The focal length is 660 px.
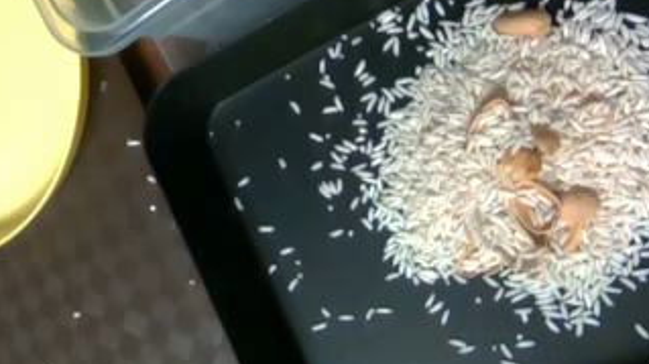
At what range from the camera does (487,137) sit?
0.261m

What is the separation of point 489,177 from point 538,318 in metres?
0.055

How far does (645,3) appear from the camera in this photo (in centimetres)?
24.6

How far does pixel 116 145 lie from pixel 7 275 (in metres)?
0.099

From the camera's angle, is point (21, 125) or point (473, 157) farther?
point (21, 125)

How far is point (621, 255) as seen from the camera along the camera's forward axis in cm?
25.3

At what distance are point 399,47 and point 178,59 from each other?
9.5 cm

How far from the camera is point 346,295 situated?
11.00 inches

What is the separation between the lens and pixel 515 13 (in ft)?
0.837

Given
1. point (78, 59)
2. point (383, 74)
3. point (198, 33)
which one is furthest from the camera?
point (78, 59)

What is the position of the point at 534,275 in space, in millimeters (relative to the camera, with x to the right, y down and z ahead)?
(75, 35, 261)

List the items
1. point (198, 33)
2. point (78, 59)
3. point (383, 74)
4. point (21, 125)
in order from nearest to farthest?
point (198, 33)
point (383, 74)
point (78, 59)
point (21, 125)

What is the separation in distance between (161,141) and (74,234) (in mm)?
82

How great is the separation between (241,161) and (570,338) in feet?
0.472

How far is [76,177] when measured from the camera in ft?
1.008

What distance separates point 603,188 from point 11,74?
0.265m

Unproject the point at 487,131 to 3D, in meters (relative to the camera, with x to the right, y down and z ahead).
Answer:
(0.058, -0.019, 0.260)

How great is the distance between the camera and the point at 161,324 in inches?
11.87

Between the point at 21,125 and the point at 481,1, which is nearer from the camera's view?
the point at 481,1

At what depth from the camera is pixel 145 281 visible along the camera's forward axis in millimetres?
302

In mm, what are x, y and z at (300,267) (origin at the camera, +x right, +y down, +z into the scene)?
(-11, 36, 284)

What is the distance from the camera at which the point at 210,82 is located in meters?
0.272

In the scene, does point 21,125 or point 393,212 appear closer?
point 393,212
